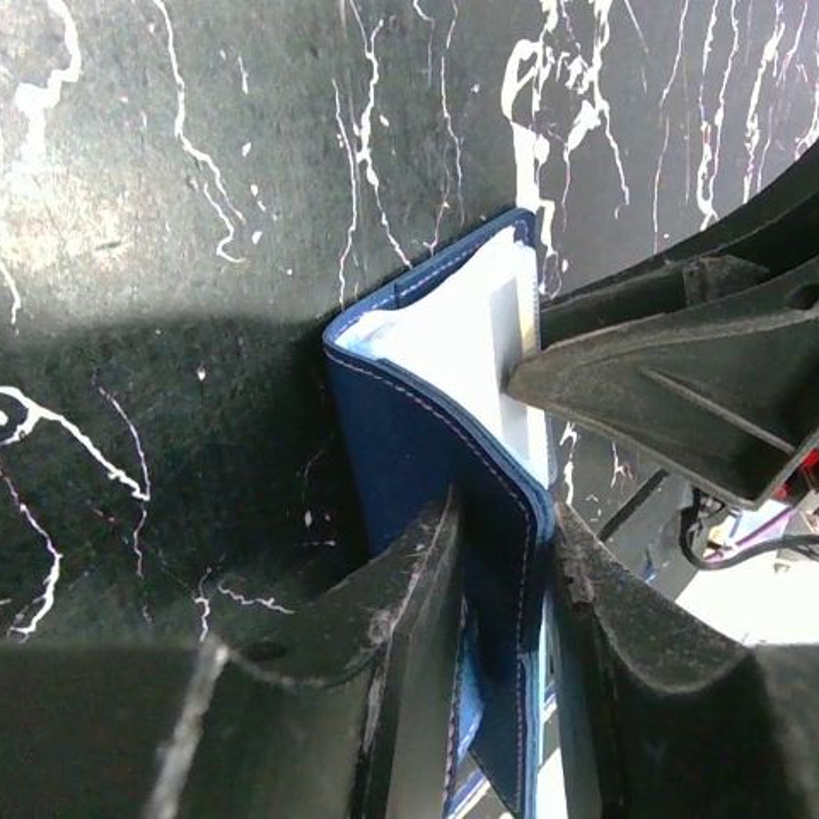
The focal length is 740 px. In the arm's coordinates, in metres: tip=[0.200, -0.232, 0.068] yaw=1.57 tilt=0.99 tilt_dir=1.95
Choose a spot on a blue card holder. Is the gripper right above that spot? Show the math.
Blue card holder: pixel (425, 451)
Spot straight below the gripper: (381, 452)
Offset right in the image ≈ -0.007 m (measured in the arm's xy plane; from this camera angle, the point appears right of the landing spot)
Offset up in the image ≈ 0.011 m
Image right, in the arm's axes = (cos(yaw), sin(yaw)) = (cos(1.57), sin(1.57)) = (0.001, 1.000)
Image up, in the arm's axes = (-sin(yaw), cos(yaw)) = (-1.000, 0.001)
Move = offset right × image right + offset up × image up = -0.007 × (0.001, 1.000) + 0.011 × (-1.000, 0.001) = (-0.011, -0.007) m
Target = tip + move = (0.200, -0.232) + (-0.011, -0.007) = (0.189, -0.239) m
Length of the move = √((-0.011)² + (-0.007)²) = 0.013 m
Lined up (within 0.02 m)? 0.013 < 0.02, so yes
